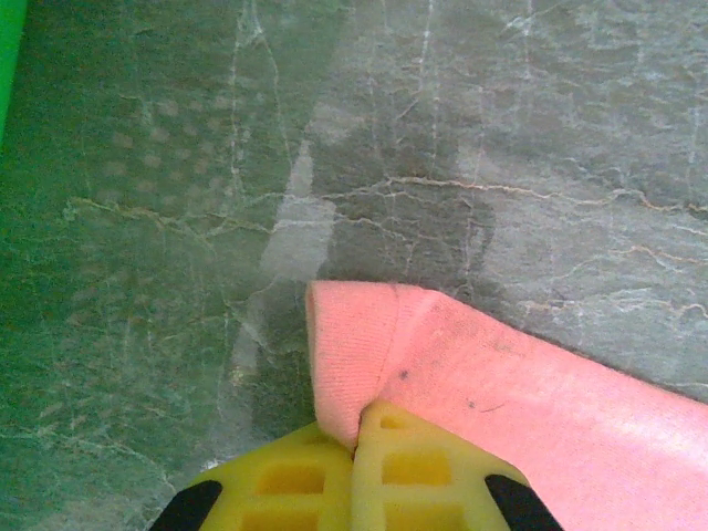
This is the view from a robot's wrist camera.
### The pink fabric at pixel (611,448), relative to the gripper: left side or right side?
right

